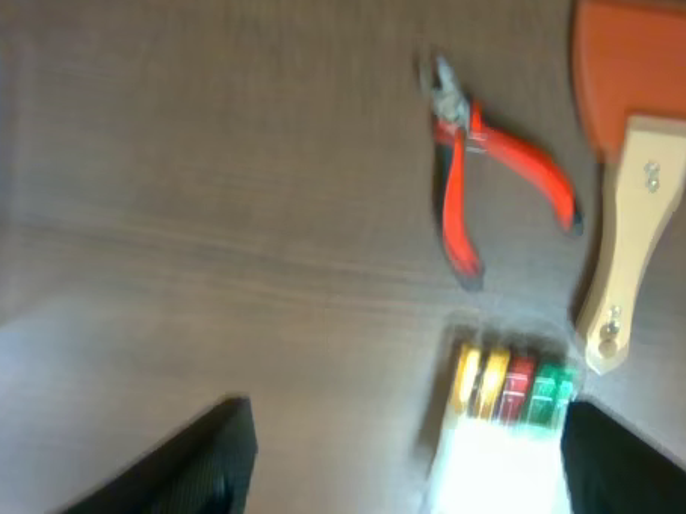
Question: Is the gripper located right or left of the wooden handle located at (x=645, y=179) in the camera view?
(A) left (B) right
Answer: (A)

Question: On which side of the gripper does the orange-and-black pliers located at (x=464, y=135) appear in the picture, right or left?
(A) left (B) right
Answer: (B)

